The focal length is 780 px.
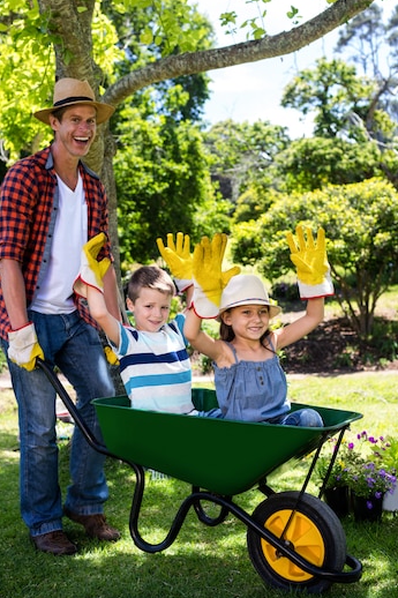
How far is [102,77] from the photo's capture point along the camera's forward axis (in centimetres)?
468

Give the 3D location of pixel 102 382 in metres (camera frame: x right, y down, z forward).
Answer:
(-0.40, 0.35, 3.22)

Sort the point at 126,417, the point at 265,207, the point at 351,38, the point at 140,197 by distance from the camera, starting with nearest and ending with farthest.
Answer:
the point at 126,417
the point at 140,197
the point at 265,207
the point at 351,38

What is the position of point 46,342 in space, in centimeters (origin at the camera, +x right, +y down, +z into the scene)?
(-61, 17, 312)

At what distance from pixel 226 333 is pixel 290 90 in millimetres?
14386

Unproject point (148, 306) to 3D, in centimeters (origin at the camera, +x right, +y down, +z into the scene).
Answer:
(-19, 3, 287)

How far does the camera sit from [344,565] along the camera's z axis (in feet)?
8.49

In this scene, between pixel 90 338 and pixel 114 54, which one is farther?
pixel 114 54

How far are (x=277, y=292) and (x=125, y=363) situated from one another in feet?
37.2

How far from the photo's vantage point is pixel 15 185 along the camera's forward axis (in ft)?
9.85

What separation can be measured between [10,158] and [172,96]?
4.50m

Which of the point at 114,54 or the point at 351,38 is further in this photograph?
the point at 351,38

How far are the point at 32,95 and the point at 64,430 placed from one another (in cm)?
233

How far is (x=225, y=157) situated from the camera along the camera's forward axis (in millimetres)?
18792

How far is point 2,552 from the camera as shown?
311cm

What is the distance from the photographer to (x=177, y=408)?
9.28 ft

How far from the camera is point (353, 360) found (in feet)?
30.5

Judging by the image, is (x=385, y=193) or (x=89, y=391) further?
(x=385, y=193)

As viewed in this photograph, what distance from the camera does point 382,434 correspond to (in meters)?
5.20

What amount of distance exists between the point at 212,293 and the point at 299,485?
73.5 inches

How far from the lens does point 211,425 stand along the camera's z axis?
2359 millimetres

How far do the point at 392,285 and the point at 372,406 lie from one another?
7035 millimetres

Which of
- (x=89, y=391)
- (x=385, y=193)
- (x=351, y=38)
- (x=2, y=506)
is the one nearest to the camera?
(x=89, y=391)
